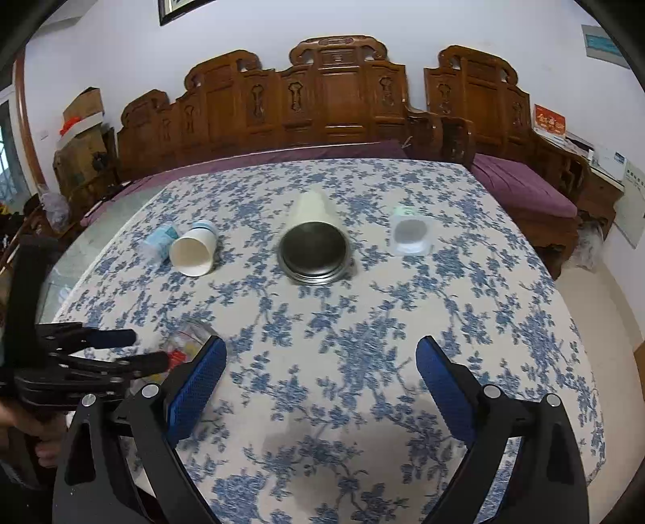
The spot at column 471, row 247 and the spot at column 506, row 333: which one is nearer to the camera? I'd say the spot at column 506, row 333.
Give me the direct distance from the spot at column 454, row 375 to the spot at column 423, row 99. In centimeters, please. Roughly 148.6 cm.
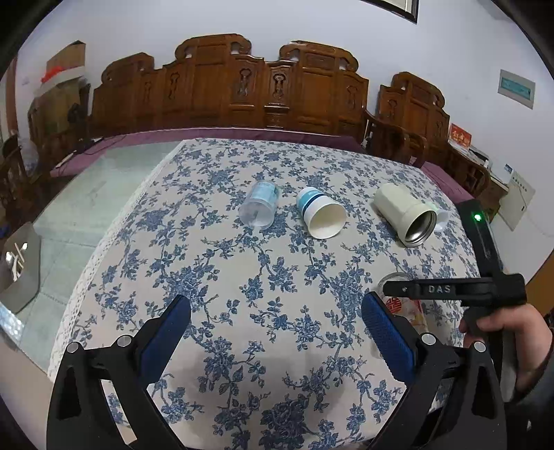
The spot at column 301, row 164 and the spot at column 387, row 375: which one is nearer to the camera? I'd say the spot at column 387, row 375.
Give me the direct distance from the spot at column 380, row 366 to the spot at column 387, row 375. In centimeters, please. Roughly 1.8 cm.
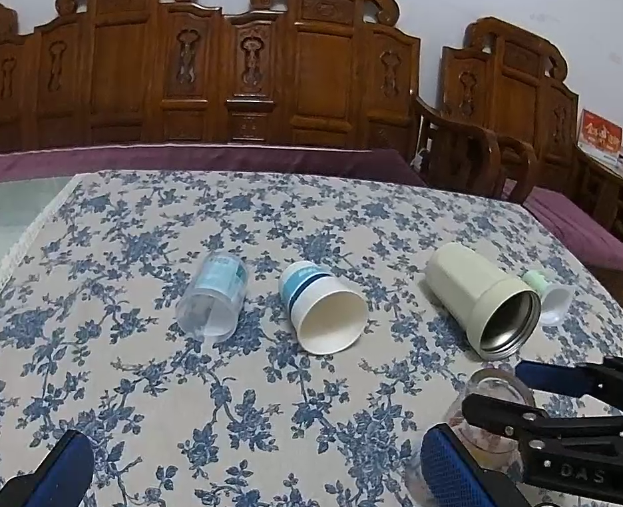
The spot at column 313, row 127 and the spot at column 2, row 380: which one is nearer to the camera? I'd say the spot at column 2, row 380.
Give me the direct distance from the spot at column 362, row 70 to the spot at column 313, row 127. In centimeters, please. Roughly 28.5 cm.
